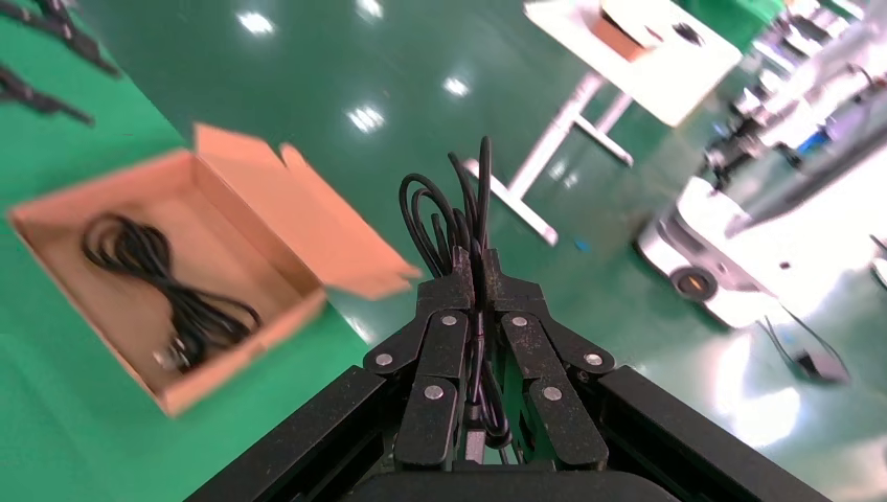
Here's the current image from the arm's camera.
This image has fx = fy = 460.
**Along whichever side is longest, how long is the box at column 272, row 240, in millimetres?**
364 mm.

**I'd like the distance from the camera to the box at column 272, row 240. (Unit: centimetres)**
51.8 cm.

